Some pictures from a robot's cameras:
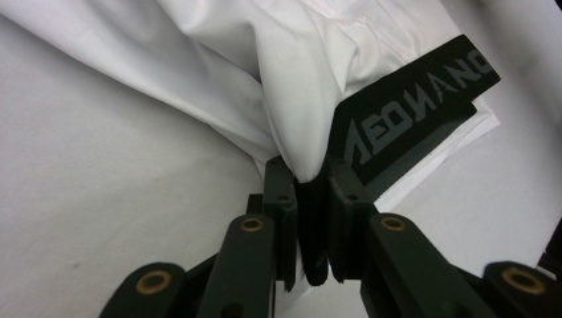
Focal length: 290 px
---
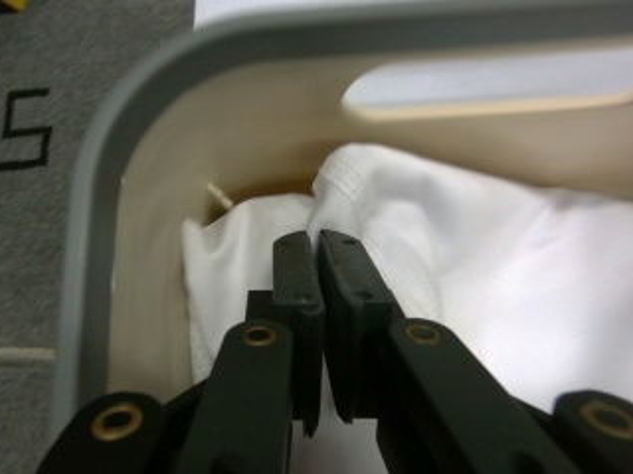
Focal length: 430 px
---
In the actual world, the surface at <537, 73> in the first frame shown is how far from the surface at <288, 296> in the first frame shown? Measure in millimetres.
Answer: 296 mm
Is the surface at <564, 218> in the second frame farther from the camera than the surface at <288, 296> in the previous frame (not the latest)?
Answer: yes
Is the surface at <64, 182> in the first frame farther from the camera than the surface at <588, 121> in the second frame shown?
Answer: no
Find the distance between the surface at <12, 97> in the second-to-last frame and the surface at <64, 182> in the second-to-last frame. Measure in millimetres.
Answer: 30 mm
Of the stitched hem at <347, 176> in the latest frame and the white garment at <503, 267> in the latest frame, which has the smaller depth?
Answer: the stitched hem
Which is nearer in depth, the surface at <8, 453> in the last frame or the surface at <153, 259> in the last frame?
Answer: the surface at <153, 259> in the last frame
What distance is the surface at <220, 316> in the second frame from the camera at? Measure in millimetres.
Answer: 116 mm
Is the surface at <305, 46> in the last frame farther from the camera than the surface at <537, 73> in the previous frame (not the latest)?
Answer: no
